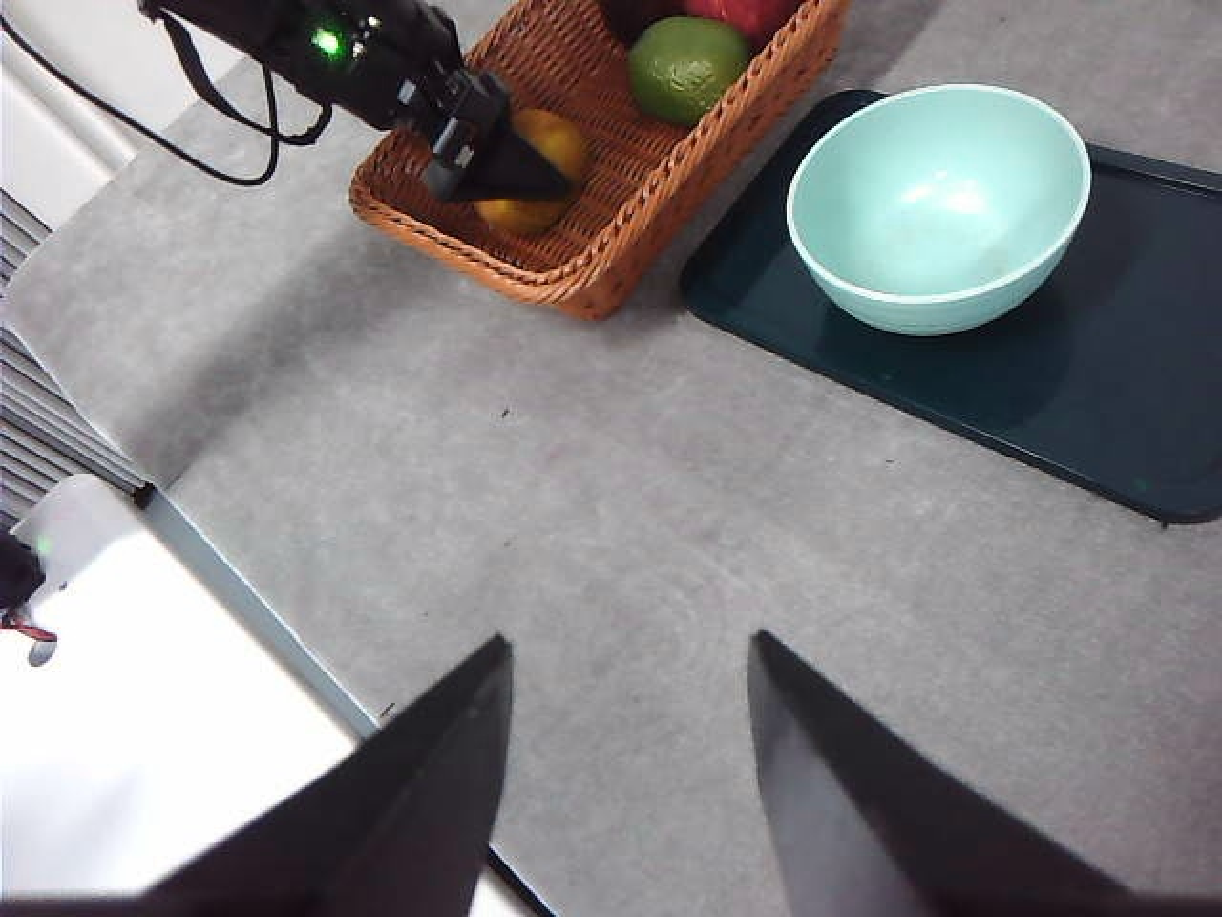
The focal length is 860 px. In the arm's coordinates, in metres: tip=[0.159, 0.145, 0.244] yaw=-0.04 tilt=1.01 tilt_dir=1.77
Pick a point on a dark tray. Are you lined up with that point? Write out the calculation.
Dark tray: pixel (1093, 383)
Where the gripper would land if it went straight down: (855, 886)
Offset right in the picture ~ 0.124 m
Offset up in the picture ~ 0.182 m
Picture right, in the arm's axes = (cos(yaw), sin(yaw)) = (cos(-0.04), sin(-0.04)) = (0.999, -0.040)
Picture up, in the arm's axes = (-sin(yaw), cos(yaw)) = (0.040, 0.999)
Move = offset right * picture right + offset up * picture up = 0.124 * (0.999, -0.040) + 0.182 * (0.040, 0.999) = (0.131, 0.177) m
Target = tip + move = (0.159, 0.145) + (0.131, 0.177) = (0.290, 0.322) m
Distance to move = sqrt(0.131**2 + 0.177**2) = 0.220 m
Lined up (within 0.02 m)? 0.220 >= 0.02, so no
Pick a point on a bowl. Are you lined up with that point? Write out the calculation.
Bowl: pixel (936, 205)
Where the gripper would land if it went straight down: (855, 886)
Offset right in the picture ~ 0.084 m
Offset up in the picture ~ 0.288 m
Picture right, in the arm's axes = (cos(yaw), sin(yaw)) = (cos(-0.04), sin(-0.04)) = (0.999, -0.040)
Picture up, in the arm's axes = (-sin(yaw), cos(yaw)) = (0.040, 0.999)
Move = offset right * picture right + offset up * picture up = 0.084 * (0.999, -0.040) + 0.288 * (0.040, 0.999) = (0.095, 0.284) m
Target = tip + move = (0.159, 0.145) + (0.095, 0.284) = (0.254, 0.429) m
Distance to move = sqrt(0.095**2 + 0.284**2) = 0.299 m
Lined up (within 0.02 m)? 0.299 >= 0.02, so no
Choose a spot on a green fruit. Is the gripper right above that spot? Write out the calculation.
Green fruit: pixel (684, 62)
Where the gripper would land if it went straight down: (855, 886)
Offset right in the picture ~ -0.023 m
Offset up in the picture ~ 0.384 m
Picture right, in the arm's axes = (cos(yaw), sin(yaw)) = (cos(-0.04), sin(-0.04)) = (0.999, -0.040)
Picture up, in the arm's axes = (-sin(yaw), cos(yaw)) = (0.040, 0.999)
Move = offset right * picture right + offset up * picture up = -0.023 * (0.999, -0.040) + 0.384 * (0.040, 0.999) = (-0.008, 0.385) m
Target = tip + move = (0.159, 0.145) + (-0.008, 0.385) = (0.151, 0.530) m
Distance to move = sqrt((-0.008)**2 + 0.385**2) = 0.385 m
Lined up (within 0.02 m)? 0.385 >= 0.02, so no
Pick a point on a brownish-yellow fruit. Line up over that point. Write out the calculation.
Brownish-yellow fruit: pixel (558, 138)
Where the gripper would land if it went straight down: (855, 886)
Offset right in the picture ~ -0.095 m
Offset up in the picture ~ 0.356 m
Picture right, in the arm's axes = (cos(yaw), sin(yaw)) = (cos(-0.04), sin(-0.04)) = (0.999, -0.040)
Picture up, in the arm's axes = (-sin(yaw), cos(yaw)) = (0.040, 0.999)
Move = offset right * picture right + offset up * picture up = -0.095 * (0.999, -0.040) + 0.356 * (0.040, 0.999) = (-0.081, 0.359) m
Target = tip + move = (0.159, 0.145) + (-0.081, 0.359) = (0.078, 0.504) m
Distance to move = sqrt((-0.081)**2 + 0.359**2) = 0.368 m
Lined up to begin with (within 0.02 m)? 0.368 >= 0.02, so no
